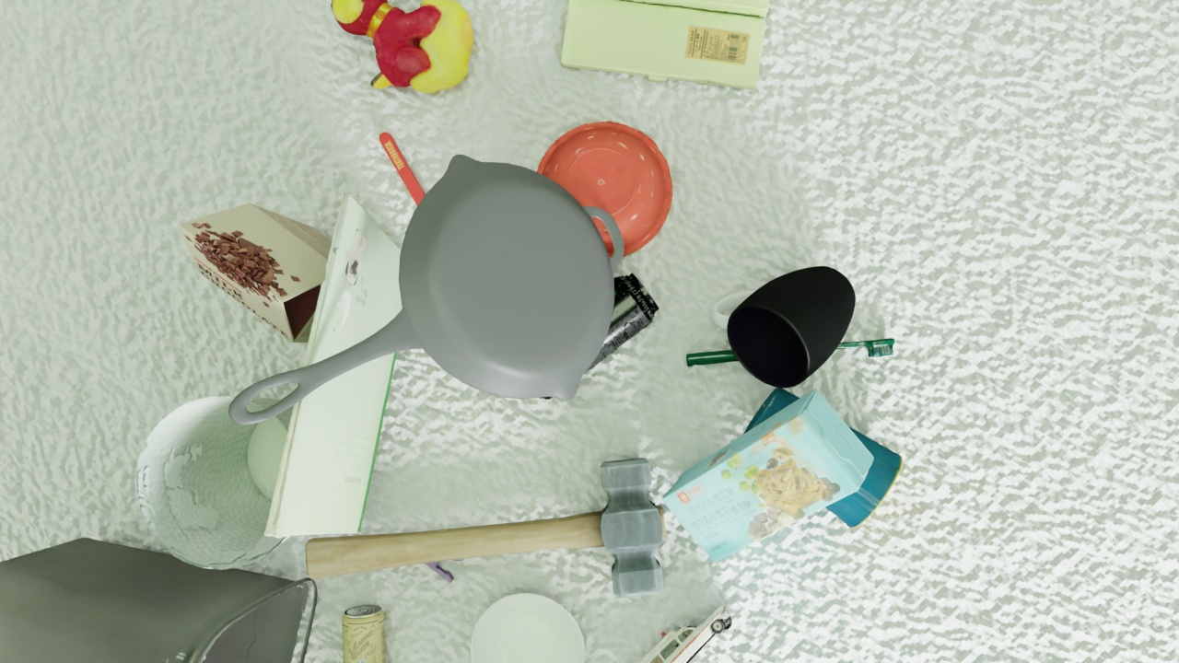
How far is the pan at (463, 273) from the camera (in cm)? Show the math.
Edges: (491, 163), (249, 425)
Real size across the line of sight ≈ 27.3 cm
Size in pixels = √((491 - 249)² + (425 - 163)²) = 357 px
Focal length ≈ 850 px
Distance = focal length · real size / size in pixels = 850 · 27.3 / 357 = 65.0 cm
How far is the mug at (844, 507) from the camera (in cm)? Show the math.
Edges: (759, 407), (882, 499)
Real size across the line of sight ≈ 13.6 cm
Size in pixels = √((882 - 759)² + (499 - 407)²) = 154 px
Distance = focal length · real size / size in pixels = 850 · 13.6 / 154 = 75.1 cm
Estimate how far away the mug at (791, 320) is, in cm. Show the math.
Edges: (746, 369), (842, 274)
Real size across the line of sight ≈ 12.0 cm
Size in pixels = √((842 - 746)² + (369 - 274)²) = 135 px
Distance = focal length · real size / size in pixels = 850 · 12.0 / 135 = 75.6 cm
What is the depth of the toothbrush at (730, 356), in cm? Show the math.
Edges: (686, 361), (892, 347)
Real size across the line of sight ≈ 19.0 cm
Size in pixels = √((892 - 686)² + (361 - 347)²) = 206 px
Distance = focal length · real size / size in pixels = 850 · 19.0 / 206 = 78.4 cm
